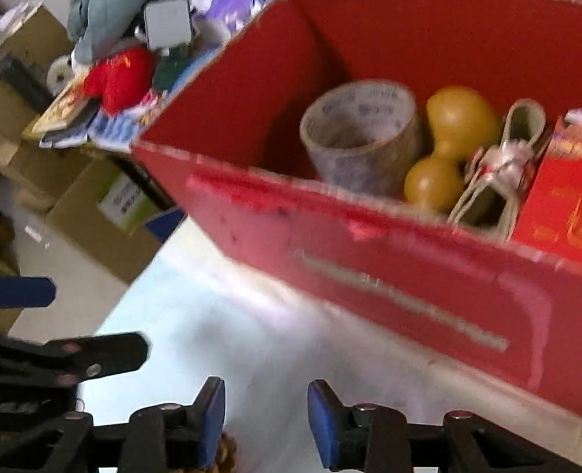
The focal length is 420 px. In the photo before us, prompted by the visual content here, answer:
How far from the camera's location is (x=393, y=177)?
264 mm

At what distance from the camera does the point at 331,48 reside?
316 millimetres

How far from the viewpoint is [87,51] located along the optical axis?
1.982 ft

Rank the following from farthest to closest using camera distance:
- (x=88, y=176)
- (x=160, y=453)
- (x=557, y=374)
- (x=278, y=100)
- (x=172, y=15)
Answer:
(x=88, y=176) > (x=172, y=15) > (x=278, y=100) > (x=557, y=374) > (x=160, y=453)

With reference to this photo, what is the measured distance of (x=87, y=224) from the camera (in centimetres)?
113.9

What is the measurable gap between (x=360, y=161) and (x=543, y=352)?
0.491 feet

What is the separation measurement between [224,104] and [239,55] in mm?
36

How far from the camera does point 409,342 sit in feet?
0.78

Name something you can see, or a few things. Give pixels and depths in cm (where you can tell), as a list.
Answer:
- red cardboard box [385,284]
- yellow gourd [454,151]: 25.2 cm
- cream strapped shoe [500,174]: 21.6 cm
- tape roll [359,136]

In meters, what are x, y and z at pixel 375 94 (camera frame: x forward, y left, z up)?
(0.294, -0.061, 0.102)

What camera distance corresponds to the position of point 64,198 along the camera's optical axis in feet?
3.49

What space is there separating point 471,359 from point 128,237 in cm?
119.3

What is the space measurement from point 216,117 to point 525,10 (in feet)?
0.69

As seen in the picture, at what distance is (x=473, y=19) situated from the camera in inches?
9.04

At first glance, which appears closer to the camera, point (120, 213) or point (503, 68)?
point (503, 68)

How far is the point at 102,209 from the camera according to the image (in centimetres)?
115.8

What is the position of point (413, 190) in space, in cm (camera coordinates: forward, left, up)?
(25.7, -7.5, 2.9)

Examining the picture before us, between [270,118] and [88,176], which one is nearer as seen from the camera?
[270,118]
